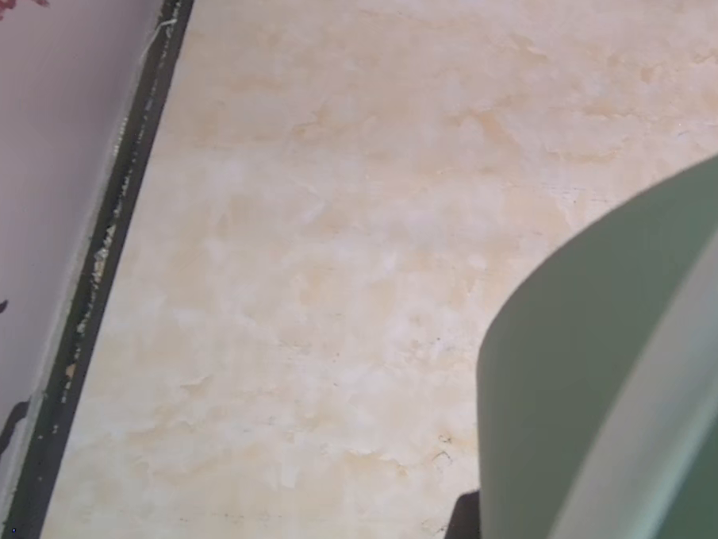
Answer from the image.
Prompt: What distance is the spot at x=555, y=63 from the camera at?
Response: roughly 0.502m

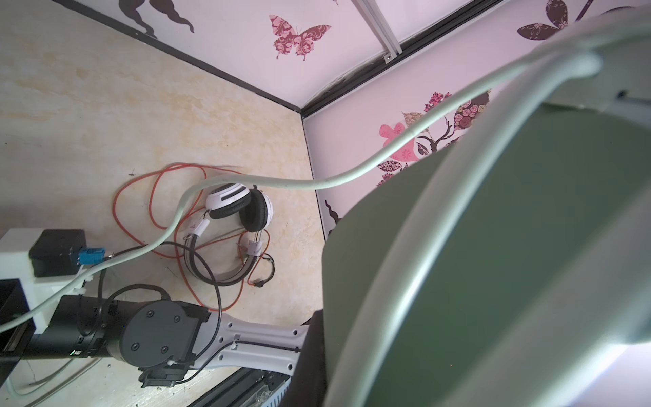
Prompt: What distance is the spot at x=215, y=44 from the camera at?
Response: roughly 0.609m

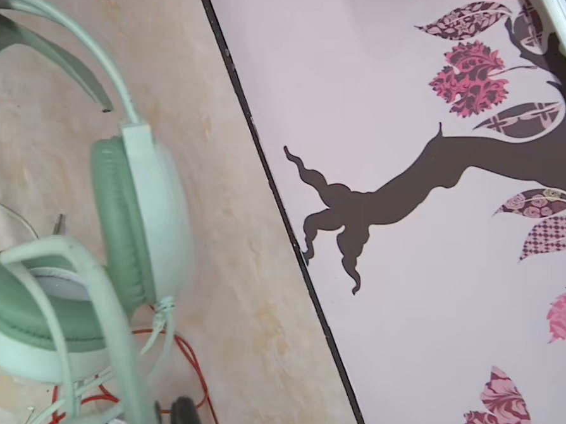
Prompt: What distance is the spot at x=25, y=116 from the camera at?
Response: roughly 0.436m

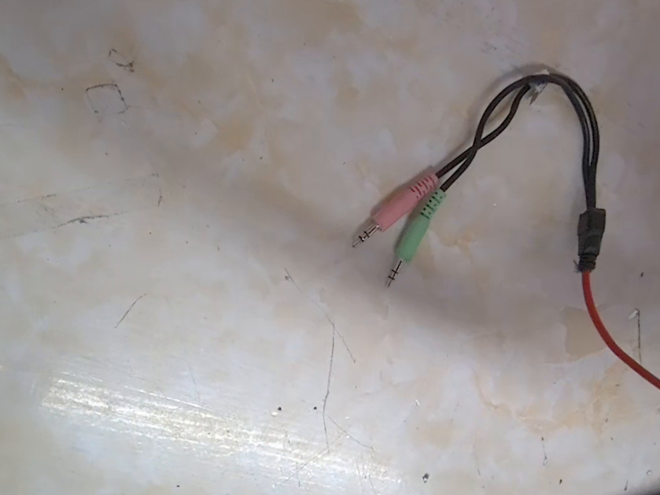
Prompt: What distance is the spot at x=612, y=10 from the camera at?
Response: roughly 0.268m

